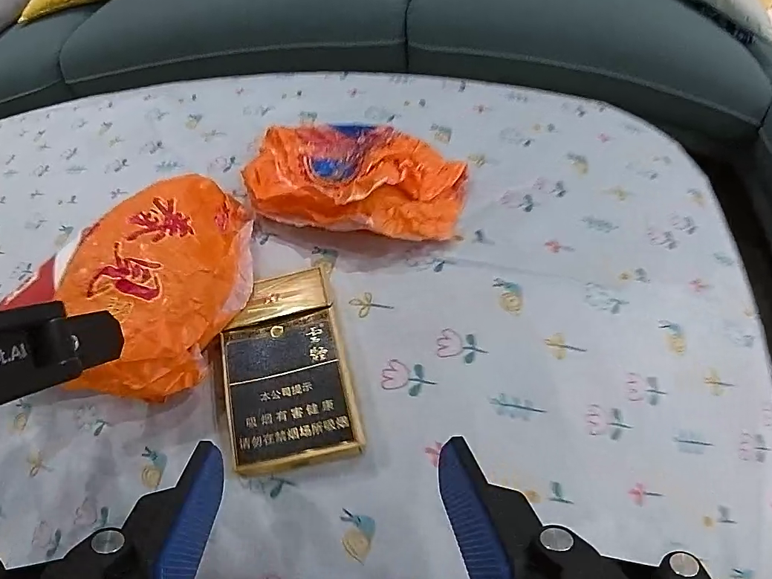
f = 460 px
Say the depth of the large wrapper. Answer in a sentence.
From the lens, the large wrapper is about 189 millimetres away.
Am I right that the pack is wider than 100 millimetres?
No
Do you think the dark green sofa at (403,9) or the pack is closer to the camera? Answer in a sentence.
In the comparison between the dark green sofa and the pack, the closer to the camera is the pack.
